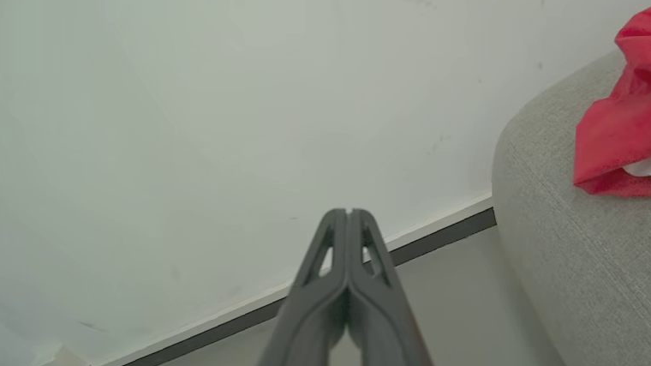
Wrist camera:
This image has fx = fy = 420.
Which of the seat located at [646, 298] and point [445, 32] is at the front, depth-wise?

seat located at [646, 298]

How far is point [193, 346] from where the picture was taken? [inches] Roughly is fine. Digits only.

37

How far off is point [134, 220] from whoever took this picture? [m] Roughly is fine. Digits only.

0.78

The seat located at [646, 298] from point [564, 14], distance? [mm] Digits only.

508

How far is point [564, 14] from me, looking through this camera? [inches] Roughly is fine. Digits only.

23

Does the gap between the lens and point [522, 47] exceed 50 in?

no

